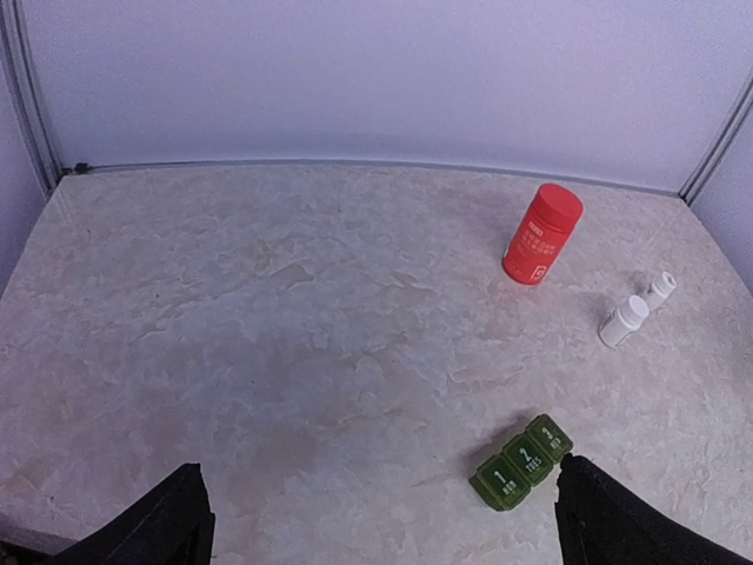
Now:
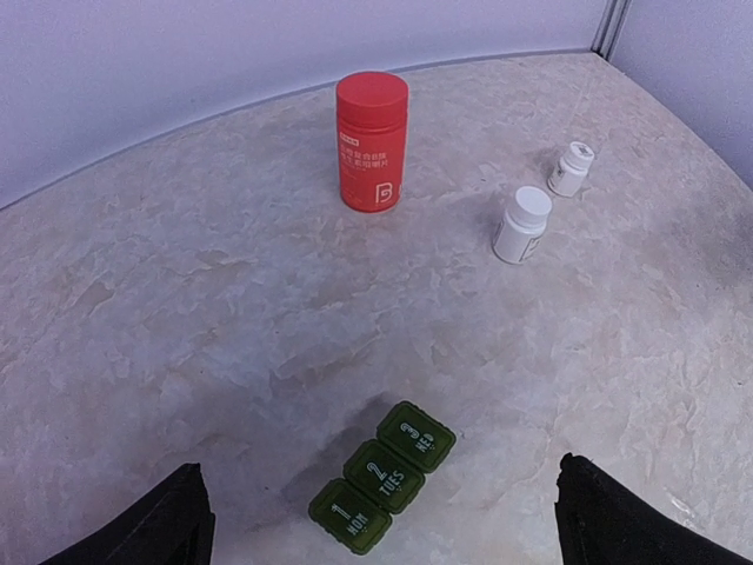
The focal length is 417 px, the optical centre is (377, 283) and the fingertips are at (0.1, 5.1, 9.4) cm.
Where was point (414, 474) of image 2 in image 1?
[547, 462]
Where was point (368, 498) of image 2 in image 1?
[517, 471]
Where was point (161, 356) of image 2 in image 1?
[358, 340]
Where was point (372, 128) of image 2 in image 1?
[554, 227]
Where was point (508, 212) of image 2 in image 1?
[620, 309]
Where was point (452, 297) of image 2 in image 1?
[570, 357]
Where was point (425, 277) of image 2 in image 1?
[555, 339]
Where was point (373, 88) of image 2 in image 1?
[564, 201]
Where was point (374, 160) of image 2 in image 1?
[546, 249]
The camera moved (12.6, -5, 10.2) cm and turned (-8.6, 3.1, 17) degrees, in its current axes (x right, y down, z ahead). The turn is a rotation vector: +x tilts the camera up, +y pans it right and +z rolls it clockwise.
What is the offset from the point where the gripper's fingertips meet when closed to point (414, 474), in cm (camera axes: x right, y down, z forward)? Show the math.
In image 1: (547, 462)
Lens distortion: too large to triangulate
Depth by eye ≈ 21.0 cm
Right of the camera ≈ 2.0 cm
Down from the camera ≈ 10.4 cm
From the fingertips = (right, down, depth) − fingertips = (2.0, 10.4, 21.0) − (0.1, 5.1, 9.4) = (1.9, 5.3, 11.6) cm
Between the fingers? no
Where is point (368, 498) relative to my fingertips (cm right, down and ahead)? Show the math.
In image 1: (517, 471)
Lens distortion: too large to triangulate
Depth by eye ≈ 20.3 cm
Right of the camera ≈ -0.5 cm
Down from the camera ≈ 11.5 cm
From the fingertips = (right, down, depth) − fingertips = (-0.5, 11.5, 20.3) − (0.1, 5.1, 9.4) = (-0.6, 6.4, 10.9) cm
Between the fingers? no
